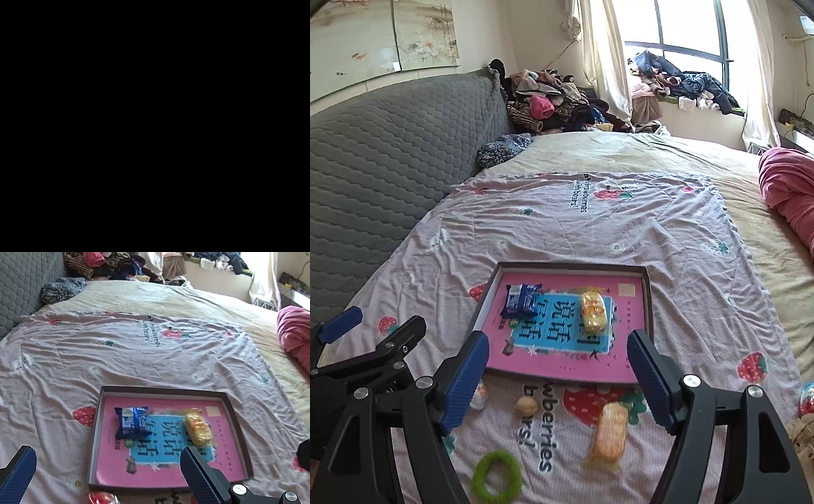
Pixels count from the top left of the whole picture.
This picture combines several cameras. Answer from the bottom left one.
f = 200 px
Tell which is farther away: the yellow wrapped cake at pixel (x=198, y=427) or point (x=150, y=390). point (x=150, y=390)
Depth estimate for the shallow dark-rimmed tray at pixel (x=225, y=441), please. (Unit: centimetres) 40.3
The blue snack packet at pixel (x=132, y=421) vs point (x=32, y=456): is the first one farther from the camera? yes
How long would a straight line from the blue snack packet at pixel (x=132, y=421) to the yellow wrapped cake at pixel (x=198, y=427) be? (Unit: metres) 0.134
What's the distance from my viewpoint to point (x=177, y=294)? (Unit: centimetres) 127.2
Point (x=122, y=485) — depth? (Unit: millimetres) 300
